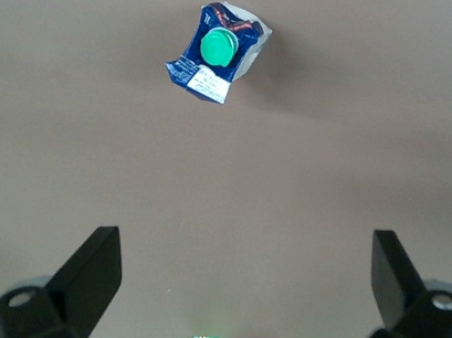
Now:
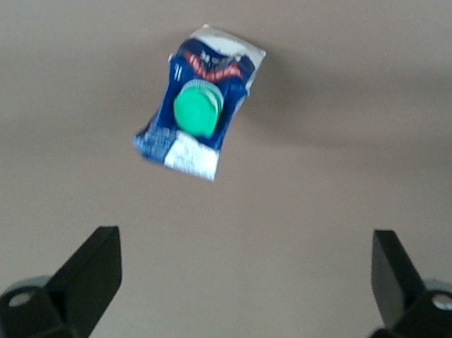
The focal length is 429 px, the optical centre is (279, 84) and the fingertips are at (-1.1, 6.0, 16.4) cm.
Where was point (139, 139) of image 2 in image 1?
[171, 66]
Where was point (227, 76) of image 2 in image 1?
[243, 28]
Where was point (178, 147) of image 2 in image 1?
[199, 76]
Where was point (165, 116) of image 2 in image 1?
[193, 51]
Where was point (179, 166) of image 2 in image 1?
[198, 89]
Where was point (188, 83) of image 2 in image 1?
[213, 28]
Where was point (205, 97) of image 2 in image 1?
[225, 37]
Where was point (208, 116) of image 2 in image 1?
[226, 52]
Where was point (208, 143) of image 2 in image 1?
[223, 75]
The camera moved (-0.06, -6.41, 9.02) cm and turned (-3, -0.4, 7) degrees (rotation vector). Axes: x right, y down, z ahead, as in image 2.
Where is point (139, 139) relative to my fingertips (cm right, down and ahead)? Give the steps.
In image 1: (171, 66)
Lens distortion: small
Without the rotation = (171, 66) rotated by (3, 0.4, -7) degrees = (171, 57)
Parallax in y = 57 − 139 = -82 px
Pixels from centre = 57 − 84 = -27 px
Depth = (focal length × move down − pixels from centre × move ahead) / parallax = (429 × (-6.41) − (-27) × 9.02) / (-82) = (-2749.89 − (-243.54)) / (-82) = -2506.35 / (-82) = 30.6 cm
Right of the camera = (x − centre x) × depth / focal length = (139 − 279) × 30.6 / 429 = -10.0 cm
Down from the camera = (y − centre y) × depth / focal length = (139 − 84) × 30.6 / 429 = 3.9 cm
Offset = (right, down, depth) − fingertips = (-10.0, 3.9, 30.6) − (-1.1, 6.0, 16.4) = (-8.9, -2.1, 14.2) cm
Between the fingers? no
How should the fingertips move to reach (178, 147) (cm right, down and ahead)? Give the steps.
In image 1: (199, 76)
Lens distortion: small
Without the rotation = (199, 76) rotated by (3, 0.4, -7) degrees = (200, 63)
Parallax in y = 63 − 147 = -84 px
Pixels from centre = 63 − 84 = -21 px
Depth = (focal length × move down − pixels from centre × move ahead) / parallax = (429 × (-6.41) − (-21) × 9.02) / (-84) = (-2749.89 − (-189.42)) / (-84) = -2560.47 / (-84) = 30.5 cm
Right of the camera = (x − centre x) × depth / focal length = (178 − 279) × 30.5 / 429 = -7.2 cm
Down from the camera = (y − centre y) × depth / focal length = (147 − 84) × 30.5 / 429 = 4.5 cm
Offset = (right, down, depth) − fingertips = (-7.2, 4.5, 30.5) − (-1.1, 6.0, 16.4) = (-6.1, -1.5, 14.1) cm
Between the fingers? no
